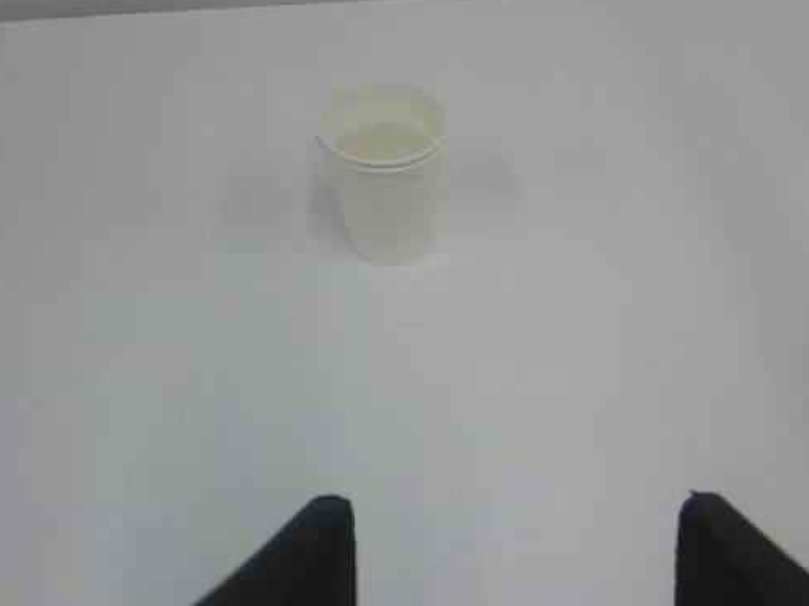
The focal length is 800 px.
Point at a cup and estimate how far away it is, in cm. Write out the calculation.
Location: (383, 173)
Endpoints: (381, 82), (381, 263)
Span in the image = 263 − 82 = 181 px
Physical span ≈ 10.1 cm
Distance from the camera = focal length × physical span ÷ span in the image = 800 × 10.1 ÷ 181 = 44.6 cm
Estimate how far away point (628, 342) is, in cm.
44.3
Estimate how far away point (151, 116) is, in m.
0.554
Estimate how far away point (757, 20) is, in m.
0.645
